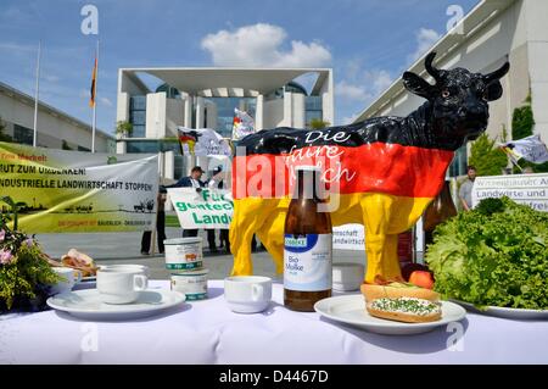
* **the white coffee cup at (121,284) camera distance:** 104.4 cm
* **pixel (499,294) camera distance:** 101.5 cm
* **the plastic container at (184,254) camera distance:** 115.7 cm
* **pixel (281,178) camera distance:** 131.8 cm
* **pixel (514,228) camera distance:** 102.9 cm
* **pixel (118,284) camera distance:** 104.3 cm
